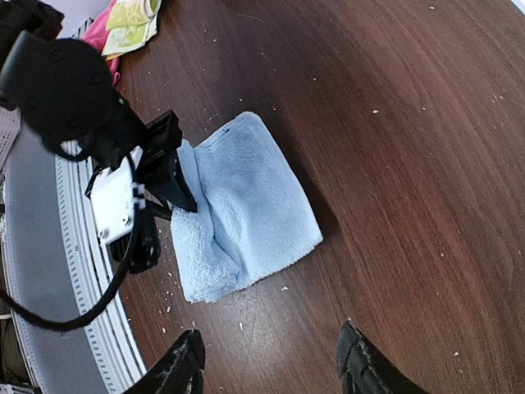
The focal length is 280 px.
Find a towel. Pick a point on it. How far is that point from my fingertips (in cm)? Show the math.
Where the fingertips would meet: at (271, 344), depth ≈ 9.2 cm
Towel: at (254, 226), depth ≈ 27.8 cm
Forward = object depth - fingertip depth = 27.8 - 9.2 = 18.6 cm
Right of the fingertips ≈ -1.3 cm
Down from the fingertips ≈ -2.4 cm
Distance = √(forward² + right² + down²) = √(18.6² + (-1.3)² + (-2.4)²) = 18.8 cm
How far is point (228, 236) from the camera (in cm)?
28.5
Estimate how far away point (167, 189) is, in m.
0.233
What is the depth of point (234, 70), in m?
0.337
